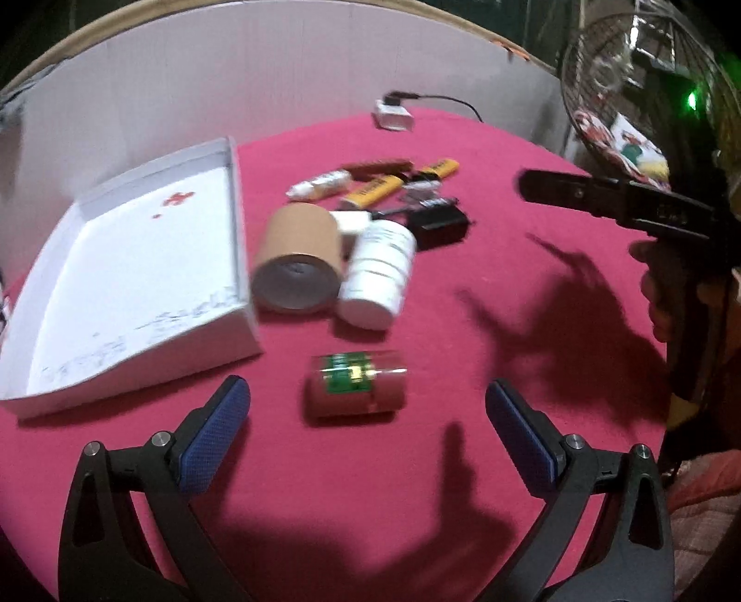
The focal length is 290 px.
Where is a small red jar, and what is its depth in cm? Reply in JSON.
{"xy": [356, 389], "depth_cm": 11.4}
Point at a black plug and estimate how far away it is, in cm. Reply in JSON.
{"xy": [440, 225], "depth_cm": 19.6}
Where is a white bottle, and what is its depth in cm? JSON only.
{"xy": [378, 273], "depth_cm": 14.5}
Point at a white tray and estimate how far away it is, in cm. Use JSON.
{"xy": [138, 259], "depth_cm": 19.1}
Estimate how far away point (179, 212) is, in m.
0.237
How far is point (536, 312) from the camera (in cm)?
17.2
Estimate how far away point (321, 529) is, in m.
0.092
